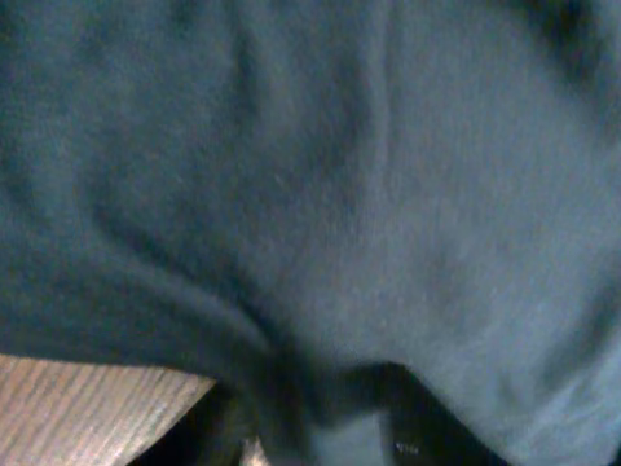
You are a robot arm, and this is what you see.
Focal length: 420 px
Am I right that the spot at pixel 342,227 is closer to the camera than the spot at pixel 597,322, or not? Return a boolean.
True
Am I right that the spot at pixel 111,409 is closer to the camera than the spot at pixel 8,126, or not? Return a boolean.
False
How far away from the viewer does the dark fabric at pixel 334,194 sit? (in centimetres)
8.3
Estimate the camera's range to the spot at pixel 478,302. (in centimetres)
9.8
